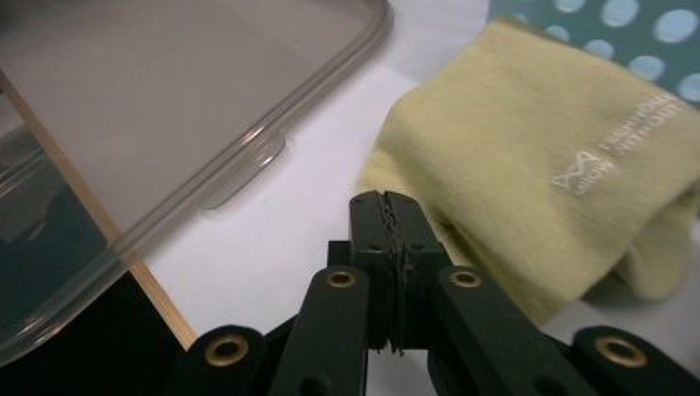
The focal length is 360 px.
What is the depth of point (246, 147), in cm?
15.2
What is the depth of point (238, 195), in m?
0.140
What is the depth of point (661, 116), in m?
0.087
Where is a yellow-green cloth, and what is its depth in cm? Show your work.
Location: (539, 147)
Endpoints: (431, 80), (686, 268)
Size in the image = sqrt((686 - 431)^2 + (268 - 80)^2) = 317 px
Actual size ≈ 8.8 cm
Distance from the camera = focal length * actual size / size in the image = 360 * 8.8 / 317 = 10.0 cm
